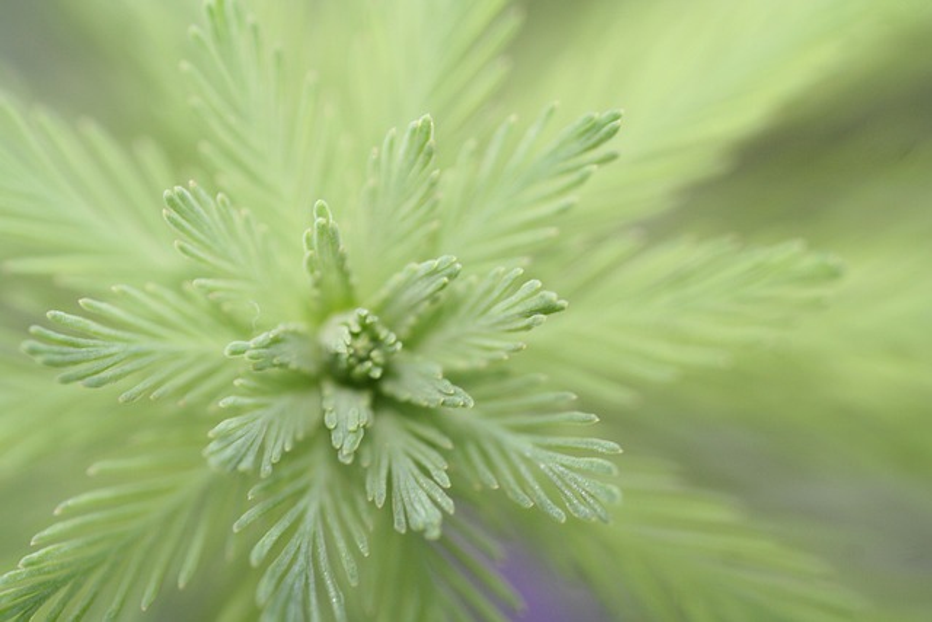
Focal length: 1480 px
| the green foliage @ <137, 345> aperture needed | 0.8 centimetres. |
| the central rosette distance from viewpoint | 10.3 centimetres. |
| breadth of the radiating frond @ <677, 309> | 0.9 centimetres. |
